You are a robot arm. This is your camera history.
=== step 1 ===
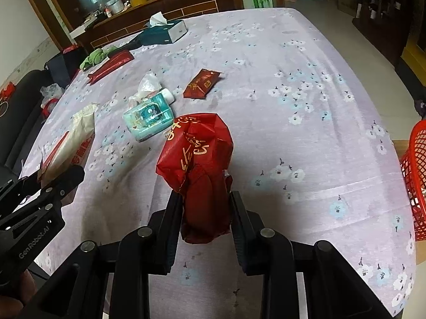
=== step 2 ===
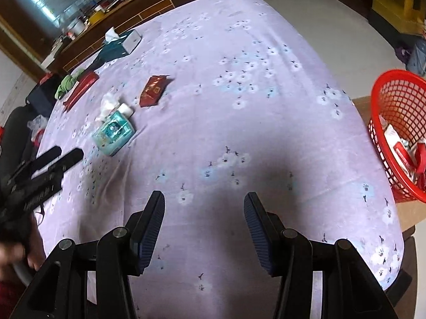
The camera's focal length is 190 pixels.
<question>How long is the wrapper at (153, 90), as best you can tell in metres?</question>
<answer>Somewhere around 0.073 m.</answer>
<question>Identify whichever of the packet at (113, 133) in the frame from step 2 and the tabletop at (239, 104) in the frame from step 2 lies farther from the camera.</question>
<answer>The packet, it's more distant.</answer>
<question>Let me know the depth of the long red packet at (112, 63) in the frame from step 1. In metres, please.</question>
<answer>0.552 m from the camera.</answer>
